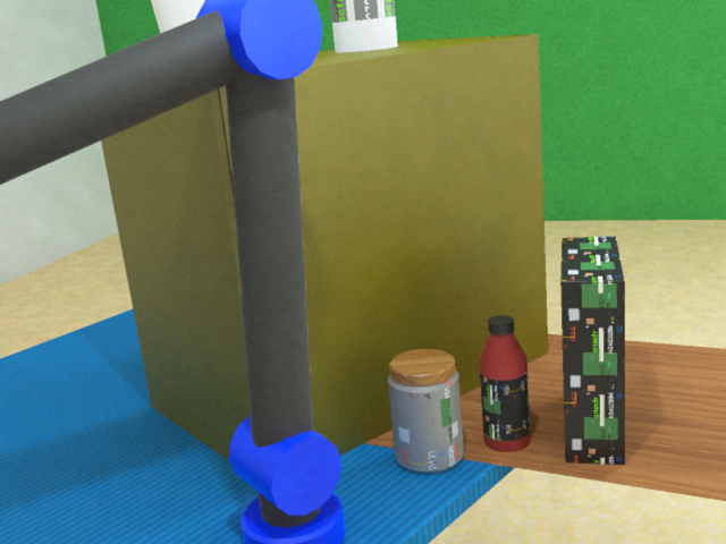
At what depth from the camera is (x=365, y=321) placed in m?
1.001

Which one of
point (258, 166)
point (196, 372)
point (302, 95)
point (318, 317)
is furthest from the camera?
point (196, 372)

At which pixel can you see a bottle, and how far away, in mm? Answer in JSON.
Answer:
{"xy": [504, 388], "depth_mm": 957}

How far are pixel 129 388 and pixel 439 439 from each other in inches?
21.74

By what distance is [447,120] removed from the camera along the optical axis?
40.45 inches

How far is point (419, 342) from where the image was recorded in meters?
1.064

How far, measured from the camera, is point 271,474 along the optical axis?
77.5 cm

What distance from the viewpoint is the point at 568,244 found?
39.74 inches

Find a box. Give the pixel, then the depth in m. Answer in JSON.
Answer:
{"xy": [593, 350], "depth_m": 0.897}

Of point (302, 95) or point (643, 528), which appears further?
point (643, 528)

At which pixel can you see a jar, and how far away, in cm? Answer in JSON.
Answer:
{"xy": [425, 410], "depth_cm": 92.3}

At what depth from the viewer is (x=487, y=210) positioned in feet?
3.613

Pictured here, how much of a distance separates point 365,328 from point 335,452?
0.221 m

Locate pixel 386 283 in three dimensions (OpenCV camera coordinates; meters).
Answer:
(0.028, 0.014, 1.011)

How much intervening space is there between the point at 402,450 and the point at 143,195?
438 mm

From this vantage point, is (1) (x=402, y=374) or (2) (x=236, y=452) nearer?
(2) (x=236, y=452)

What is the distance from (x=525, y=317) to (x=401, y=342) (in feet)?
0.783

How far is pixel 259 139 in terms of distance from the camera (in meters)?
0.720

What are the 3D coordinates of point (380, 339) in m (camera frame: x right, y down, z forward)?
(0.022, 0.083, 1.021)

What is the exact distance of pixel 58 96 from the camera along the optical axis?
2.190ft
